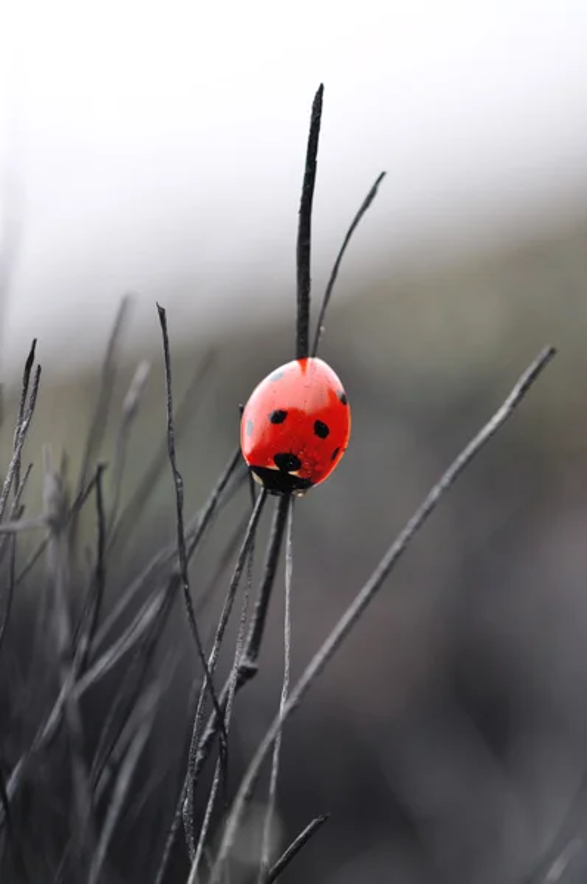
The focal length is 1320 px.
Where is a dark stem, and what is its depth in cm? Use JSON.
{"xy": [183, 535], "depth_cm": 6.6}
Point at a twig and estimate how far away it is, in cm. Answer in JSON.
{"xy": [367, 600], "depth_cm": 6.4}
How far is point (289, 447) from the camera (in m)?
0.091
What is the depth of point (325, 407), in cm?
9.2
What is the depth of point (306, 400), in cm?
9.1
